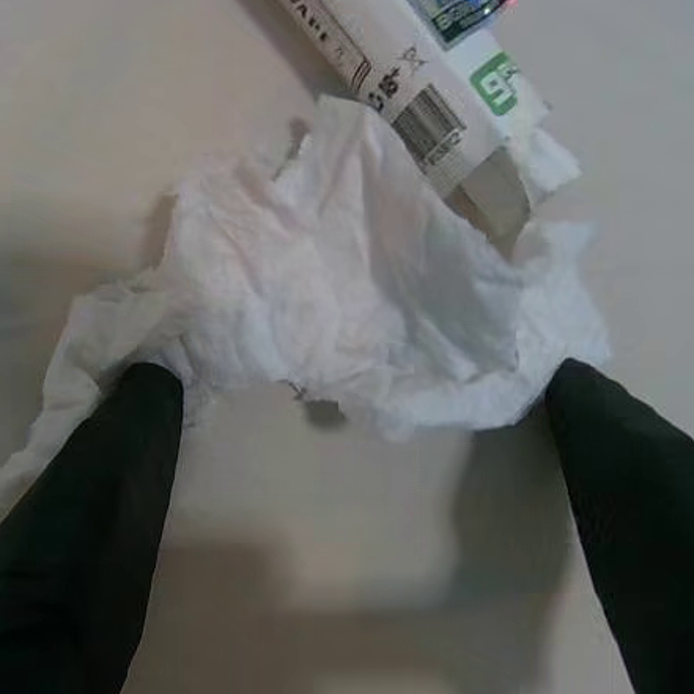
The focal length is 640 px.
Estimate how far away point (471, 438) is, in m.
0.097
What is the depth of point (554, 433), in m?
0.092
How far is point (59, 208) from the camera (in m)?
0.091
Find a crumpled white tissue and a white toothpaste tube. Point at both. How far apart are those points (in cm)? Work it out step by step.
Crumpled white tissue: at (331, 299), depth: about 9.6 cm
White toothpaste tube: at (343, 33), depth: about 9.8 cm
Offset in the image plane: about 4.1 cm
Depth offset = 9.8 - 9.6 = 0.2 cm
Distance = sqrt(offset in the image plane^2 + depth offset^2) = sqrt(4.1^2 + 0.2^2) = 4.1 cm
